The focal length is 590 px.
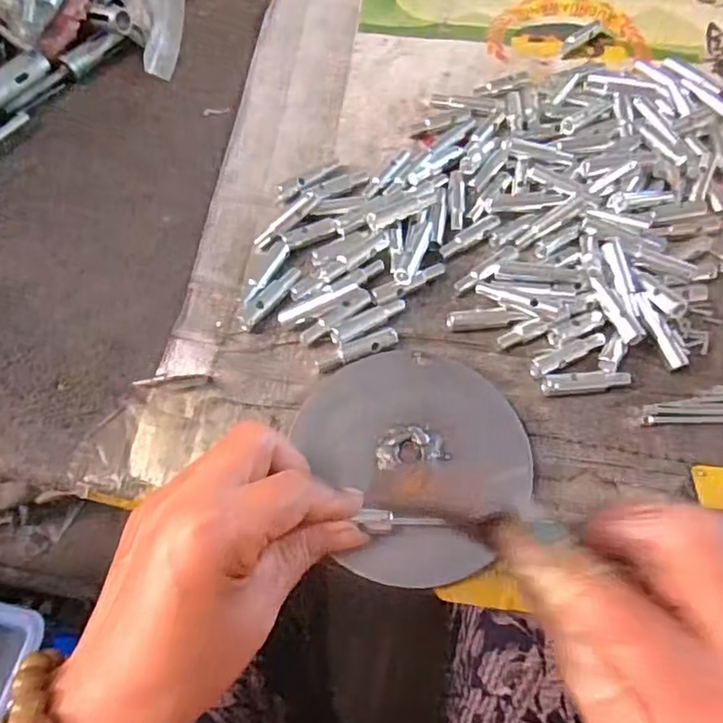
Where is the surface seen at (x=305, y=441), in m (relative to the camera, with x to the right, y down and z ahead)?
(-0.030, 0.042, 0.313)

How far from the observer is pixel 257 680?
14.83 inches

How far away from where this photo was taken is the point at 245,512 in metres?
0.234

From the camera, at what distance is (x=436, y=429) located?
319mm

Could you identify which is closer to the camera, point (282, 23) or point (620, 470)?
point (620, 470)

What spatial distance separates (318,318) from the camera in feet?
1.158

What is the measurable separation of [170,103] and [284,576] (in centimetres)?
37.4

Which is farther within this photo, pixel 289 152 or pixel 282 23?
pixel 282 23

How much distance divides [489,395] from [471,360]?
1.06 inches

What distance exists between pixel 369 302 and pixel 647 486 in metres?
0.187

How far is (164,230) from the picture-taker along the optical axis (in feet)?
1.297

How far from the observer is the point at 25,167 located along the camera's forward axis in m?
0.421

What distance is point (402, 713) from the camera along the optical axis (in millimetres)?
776

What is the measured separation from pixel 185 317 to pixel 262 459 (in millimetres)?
136

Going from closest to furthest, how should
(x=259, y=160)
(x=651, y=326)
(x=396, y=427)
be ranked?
(x=396, y=427)
(x=651, y=326)
(x=259, y=160)

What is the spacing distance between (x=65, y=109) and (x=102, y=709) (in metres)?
0.414

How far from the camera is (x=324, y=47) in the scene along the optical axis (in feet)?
1.600

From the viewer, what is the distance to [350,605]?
32.61 inches

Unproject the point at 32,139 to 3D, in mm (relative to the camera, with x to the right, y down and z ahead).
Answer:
(-241, -163, 432)

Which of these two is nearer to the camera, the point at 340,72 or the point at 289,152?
the point at 289,152

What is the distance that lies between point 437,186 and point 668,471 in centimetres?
23.5

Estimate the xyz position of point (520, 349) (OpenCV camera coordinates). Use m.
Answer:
(0.097, -0.007, 0.359)

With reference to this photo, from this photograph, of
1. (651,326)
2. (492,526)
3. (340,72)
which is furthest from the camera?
(340,72)
